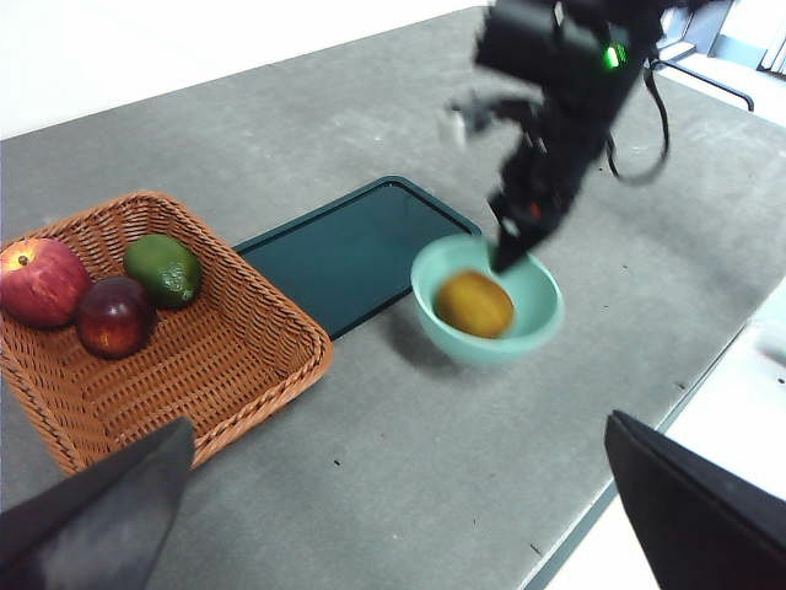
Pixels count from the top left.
If the green fruit at pixel (163,269) were nudged slightly to the left from the camera's view, would the green fruit at pixel (163,269) and the red apple at pixel (43,279) end up further apart or closer together?
Options: further apart | closer together
closer together
To set a block down between the green fruit at pixel (163,269) and the red apple at pixel (43,279) in the image, which side of the red apple at pixel (43,279) should it go on, left or right?
Options: right | left
right
Suppose the dark red fruit at pixel (114,317) is slid to the left in the camera's view while the gripper stays still. Relative to the gripper, is the dark red fruit at pixel (114,317) moving toward it or away from it?
Options: away from it | toward it
away from it
Suppose a hand presses on the camera-view right side of the dark red fruit at pixel (114,317) and shoves it sideways; will the dark red fruit at pixel (114,317) go away from the gripper or toward the gripper?
Options: toward the gripper | away from the gripper
away from the gripper
